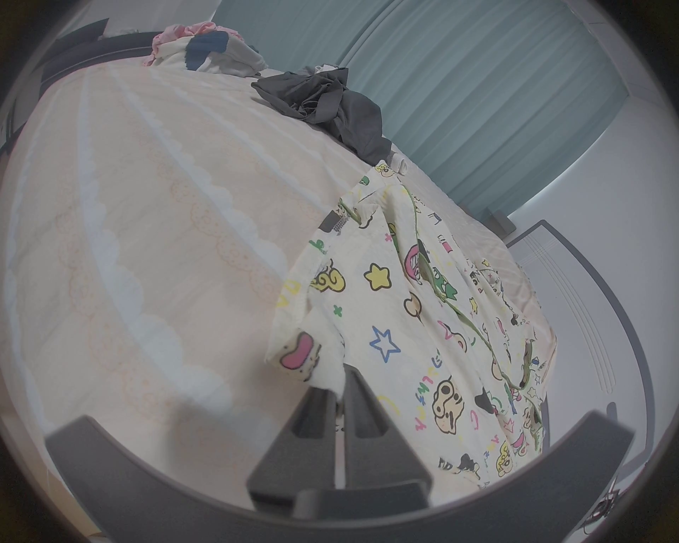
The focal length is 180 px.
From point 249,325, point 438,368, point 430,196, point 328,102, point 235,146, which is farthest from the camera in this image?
point 430,196

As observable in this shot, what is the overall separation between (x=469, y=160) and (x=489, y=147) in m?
0.194

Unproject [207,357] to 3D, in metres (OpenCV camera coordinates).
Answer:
(-0.055, 0.036, 0.062)

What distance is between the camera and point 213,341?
0.219ft

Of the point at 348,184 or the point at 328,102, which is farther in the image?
the point at 328,102

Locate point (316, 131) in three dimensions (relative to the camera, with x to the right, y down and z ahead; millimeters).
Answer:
(-42, -265, 293)

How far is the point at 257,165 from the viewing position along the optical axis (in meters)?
0.146

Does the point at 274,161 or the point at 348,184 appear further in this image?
the point at 348,184

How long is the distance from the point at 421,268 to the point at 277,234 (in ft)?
0.452

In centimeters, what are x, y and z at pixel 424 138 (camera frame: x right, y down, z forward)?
(61.7, -96.0, 106.2)

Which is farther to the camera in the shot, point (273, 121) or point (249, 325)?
point (273, 121)

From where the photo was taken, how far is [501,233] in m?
1.080

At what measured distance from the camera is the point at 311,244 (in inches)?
5.04

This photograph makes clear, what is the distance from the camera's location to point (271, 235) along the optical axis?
11.5cm

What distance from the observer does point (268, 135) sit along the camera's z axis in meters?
0.189

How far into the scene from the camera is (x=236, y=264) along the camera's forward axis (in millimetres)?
92

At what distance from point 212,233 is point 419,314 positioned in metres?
0.156

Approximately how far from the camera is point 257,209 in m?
0.120

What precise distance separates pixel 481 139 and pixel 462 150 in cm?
17.6

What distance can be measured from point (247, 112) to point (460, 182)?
1.550 m

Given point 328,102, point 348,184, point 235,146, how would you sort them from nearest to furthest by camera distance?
point 235,146 → point 348,184 → point 328,102

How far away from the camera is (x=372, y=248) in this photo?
13.9cm

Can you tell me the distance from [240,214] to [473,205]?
1776 mm
